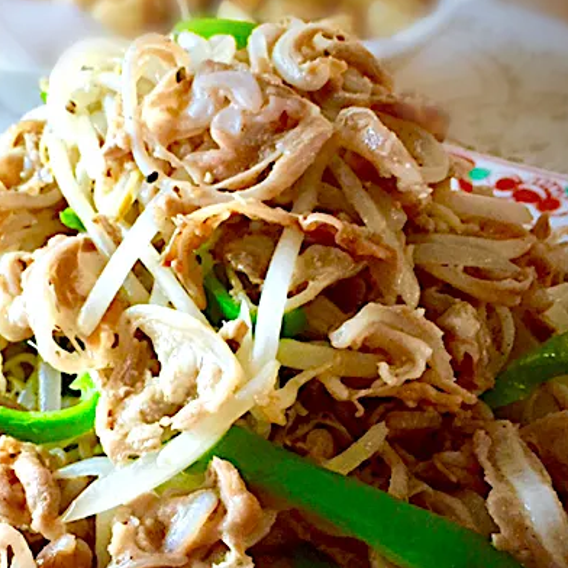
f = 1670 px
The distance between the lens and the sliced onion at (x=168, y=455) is thirty-three centimetres.
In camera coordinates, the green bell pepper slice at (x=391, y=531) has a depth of thirty-three centimetres.
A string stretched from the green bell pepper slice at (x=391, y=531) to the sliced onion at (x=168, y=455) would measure five centimetres.
